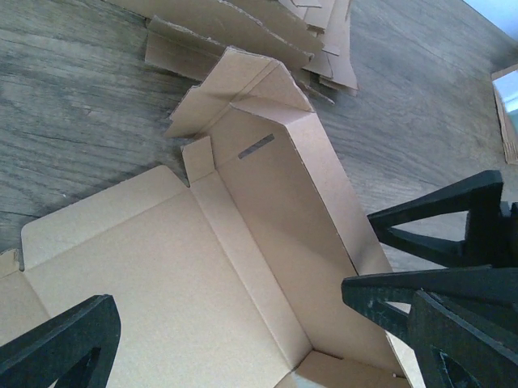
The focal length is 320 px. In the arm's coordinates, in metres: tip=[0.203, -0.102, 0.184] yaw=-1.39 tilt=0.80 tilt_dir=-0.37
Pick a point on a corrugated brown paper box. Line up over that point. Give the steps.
Corrugated brown paper box: pixel (223, 268)
Spot straight below the gripper: (155, 286)
Gap right in the picture ≈ 0.057 m
Gap up in the picture ≈ 0.013 m
Picture right, in the arm's axes = (cos(yaw), sin(yaw)) = (cos(-1.39), sin(-1.39)) = (0.180, -0.984)
Picture up, in the arm's axes = (-sin(yaw), cos(yaw)) = (0.984, 0.180)
Move = gap right * picture right + gap up * picture up = 0.057 * (0.180, -0.984) + 0.013 * (0.984, 0.180) = (0.023, -0.054) m
New position = tip + move = (0.203, -0.102) + (0.023, -0.054) = (0.226, -0.156) m
Length of the move = sqrt(0.023^2 + (-0.054)^2) = 0.059 m
Lined up before the move (within 0.02 m)? 0.059 >= 0.02, so no
